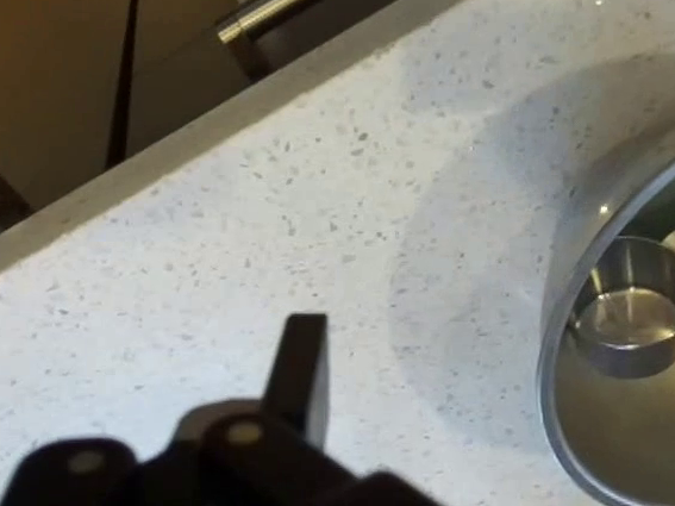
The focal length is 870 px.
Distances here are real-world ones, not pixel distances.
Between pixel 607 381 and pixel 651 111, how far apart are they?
4.50 inches

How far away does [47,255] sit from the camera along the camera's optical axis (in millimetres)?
331

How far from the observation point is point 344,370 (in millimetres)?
383

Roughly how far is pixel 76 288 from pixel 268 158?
0.293 ft

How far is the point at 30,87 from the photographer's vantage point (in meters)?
0.58

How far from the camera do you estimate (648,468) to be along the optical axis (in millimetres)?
353

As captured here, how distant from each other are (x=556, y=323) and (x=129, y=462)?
8.33 inches

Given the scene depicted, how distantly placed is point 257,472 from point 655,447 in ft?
0.97

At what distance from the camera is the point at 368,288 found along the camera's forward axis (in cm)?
36.2

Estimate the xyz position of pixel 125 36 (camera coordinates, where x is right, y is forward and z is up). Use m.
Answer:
(-0.132, 0.559, 0.136)

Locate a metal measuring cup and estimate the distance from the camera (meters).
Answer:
(637, 361), 0.345 meters

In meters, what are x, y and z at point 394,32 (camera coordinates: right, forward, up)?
(0.021, 0.314, 0.079)

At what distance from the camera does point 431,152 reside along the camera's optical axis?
33.3 cm

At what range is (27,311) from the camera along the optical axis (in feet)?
1.12

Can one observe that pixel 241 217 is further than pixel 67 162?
No

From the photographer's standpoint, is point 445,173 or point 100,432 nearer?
point 445,173

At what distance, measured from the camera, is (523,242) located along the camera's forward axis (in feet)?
1.19

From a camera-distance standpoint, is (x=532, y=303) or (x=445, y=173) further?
(x=532, y=303)
